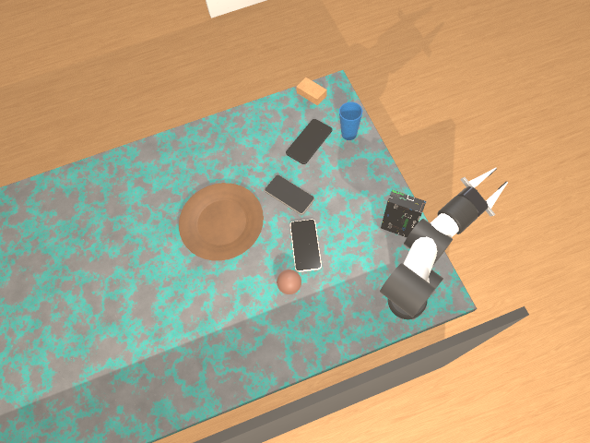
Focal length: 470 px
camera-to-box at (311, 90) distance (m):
1.52
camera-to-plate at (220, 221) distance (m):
1.38
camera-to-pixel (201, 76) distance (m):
2.40
